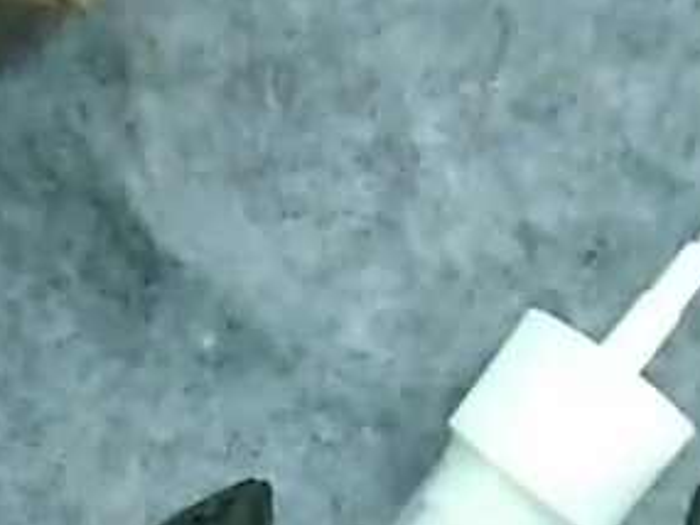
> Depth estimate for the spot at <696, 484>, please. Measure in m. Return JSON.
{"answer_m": 0.13}
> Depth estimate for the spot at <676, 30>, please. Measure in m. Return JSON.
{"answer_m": 0.14}
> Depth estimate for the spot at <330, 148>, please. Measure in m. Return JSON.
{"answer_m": 0.13}
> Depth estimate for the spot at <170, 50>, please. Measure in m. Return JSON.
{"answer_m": 0.13}
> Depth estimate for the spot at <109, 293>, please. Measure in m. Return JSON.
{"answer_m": 0.13}
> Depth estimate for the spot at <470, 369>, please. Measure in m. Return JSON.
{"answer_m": 0.13}
